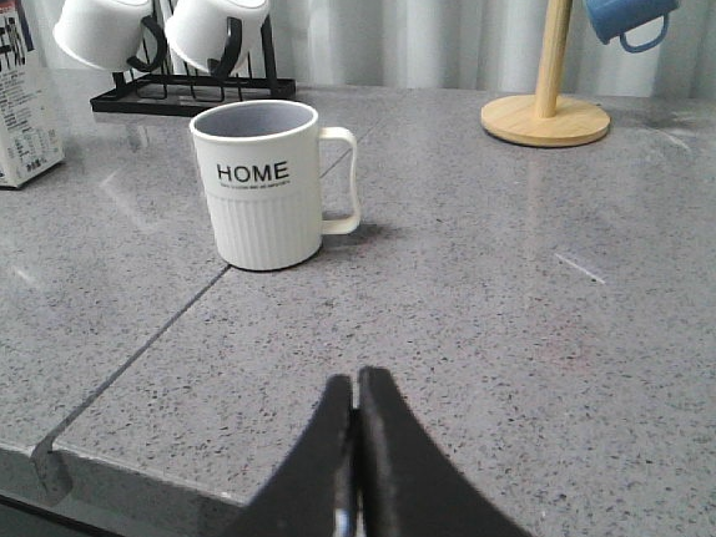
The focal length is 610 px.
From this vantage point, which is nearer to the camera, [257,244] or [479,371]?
[479,371]

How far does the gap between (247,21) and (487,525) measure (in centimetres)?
63.3

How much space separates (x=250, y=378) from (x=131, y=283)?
136 millimetres

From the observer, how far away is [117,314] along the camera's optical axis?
0.38 meters

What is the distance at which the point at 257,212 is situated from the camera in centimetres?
39.0

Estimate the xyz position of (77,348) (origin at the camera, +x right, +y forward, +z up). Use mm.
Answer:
(-161, 356, -46)

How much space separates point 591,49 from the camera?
730 millimetres

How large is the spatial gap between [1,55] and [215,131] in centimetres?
24.6

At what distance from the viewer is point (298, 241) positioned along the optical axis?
0.41 m

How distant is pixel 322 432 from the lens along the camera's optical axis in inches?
3.54

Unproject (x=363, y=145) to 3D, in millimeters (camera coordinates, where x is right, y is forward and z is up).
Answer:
(6, 616, 125)

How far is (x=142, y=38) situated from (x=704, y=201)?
0.60 m

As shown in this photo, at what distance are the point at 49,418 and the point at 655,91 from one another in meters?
0.71

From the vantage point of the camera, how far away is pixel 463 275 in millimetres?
404

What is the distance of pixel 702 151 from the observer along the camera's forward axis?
56.5 centimetres

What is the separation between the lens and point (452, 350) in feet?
1.12

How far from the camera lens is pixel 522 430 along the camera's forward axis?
0.29m

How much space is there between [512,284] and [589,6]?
30.1 centimetres

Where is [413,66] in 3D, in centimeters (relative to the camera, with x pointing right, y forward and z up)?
(7.1, 78.2, 25.9)

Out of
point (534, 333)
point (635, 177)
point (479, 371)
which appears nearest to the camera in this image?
point (479, 371)

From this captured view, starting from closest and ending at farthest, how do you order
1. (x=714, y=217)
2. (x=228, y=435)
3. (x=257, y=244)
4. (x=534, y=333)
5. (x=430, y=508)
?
(x=430, y=508) → (x=228, y=435) → (x=534, y=333) → (x=257, y=244) → (x=714, y=217)

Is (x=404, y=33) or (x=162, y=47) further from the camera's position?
(x=404, y=33)

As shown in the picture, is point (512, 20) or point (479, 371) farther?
point (512, 20)
